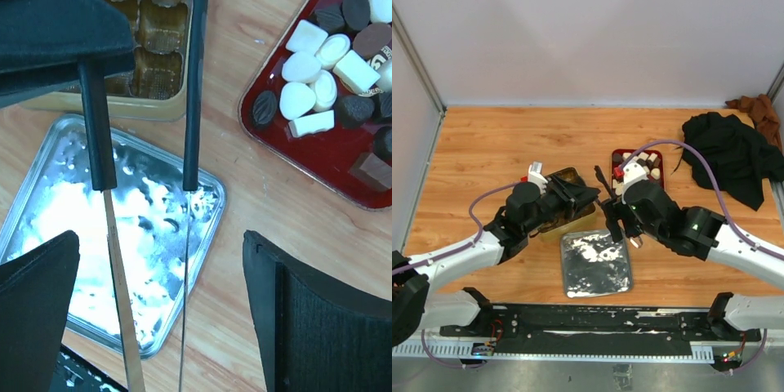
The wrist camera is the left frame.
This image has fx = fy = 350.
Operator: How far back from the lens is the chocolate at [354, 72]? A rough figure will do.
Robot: about 32 cm
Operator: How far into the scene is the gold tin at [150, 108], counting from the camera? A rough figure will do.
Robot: about 30 cm
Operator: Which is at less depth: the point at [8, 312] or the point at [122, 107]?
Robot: the point at [8, 312]
